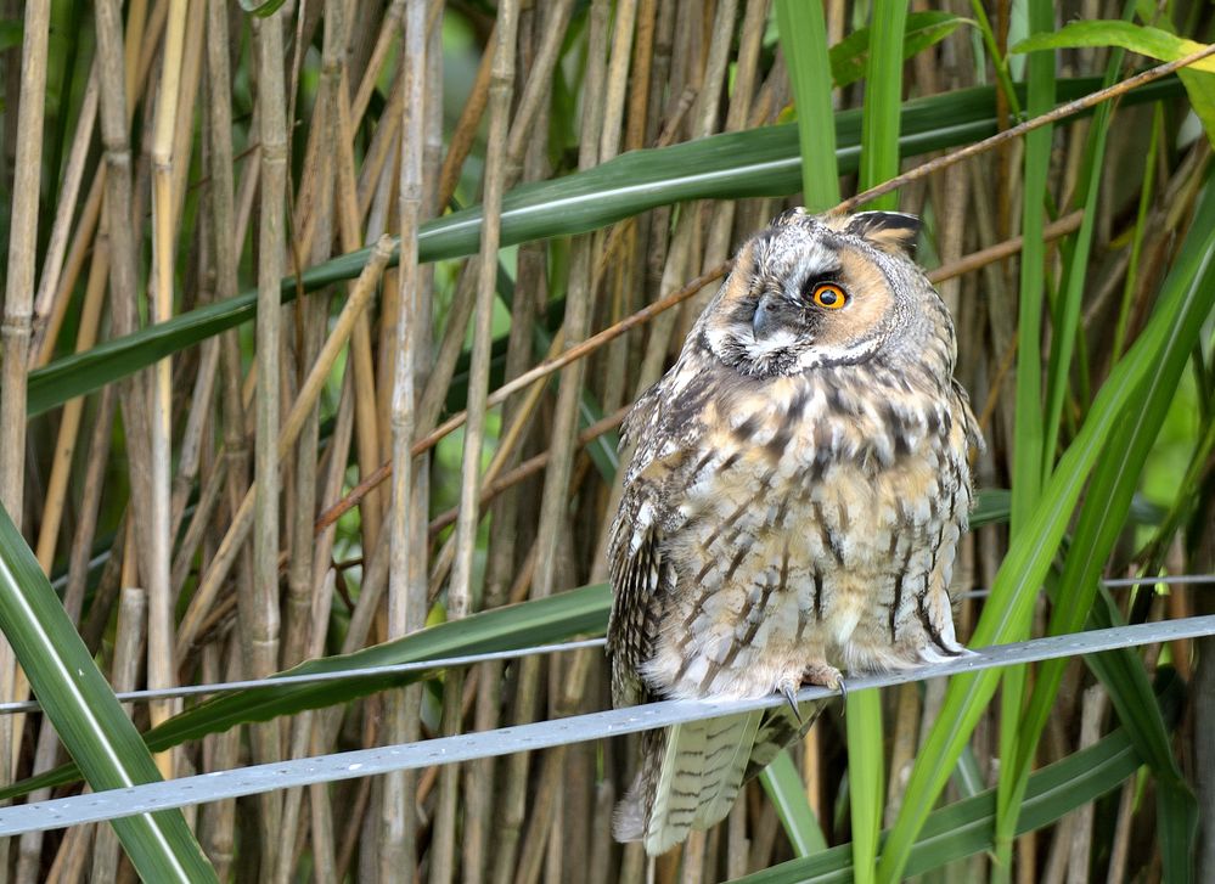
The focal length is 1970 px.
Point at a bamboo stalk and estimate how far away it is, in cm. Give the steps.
Location: (268, 406)
Edge pixels: (262, 862), (280, 11)
Size in the image = √((280 - 262)² + (862 - 11)²) = 851 px
Actual size ≈ 43.0 cm
Depth = focal length · actual size / size in the image = 1970 · 43.0 / 851 = 99.5 cm
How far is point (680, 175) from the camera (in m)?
1.00
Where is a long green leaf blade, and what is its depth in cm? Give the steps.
Location: (572, 214)
Edge pixels: (35, 376), (1176, 86)
Size in the image = √((1176 - 35)² + (376 - 86)²) = 1177 px
Actual size ≈ 60.2 cm
Depth = focal length · actual size / size in the image = 1970 · 60.2 / 1177 = 100.8 cm
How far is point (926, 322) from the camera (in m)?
0.96
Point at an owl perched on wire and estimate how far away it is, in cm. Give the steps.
Location: (788, 501)
Edge pixels: (662, 851), (886, 214)
Size in the image = √((886 - 662)² + (851 - 214)²) = 675 px
Actual size ≈ 33.0 cm
Depth = focal length · actual size / size in the image = 1970 · 33.0 / 675 = 96.3 cm
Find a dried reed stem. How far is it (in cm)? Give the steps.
Location: (283, 445)
Edge pixels: (178, 653), (386, 237)
Size in the image = √((386 - 178)² + (653 - 237)²) = 465 px
Actual size ≈ 24.6 cm
Depth = focal length · actual size / size in the image = 1970 · 24.6 / 465 = 104.2 cm
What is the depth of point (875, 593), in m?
0.98
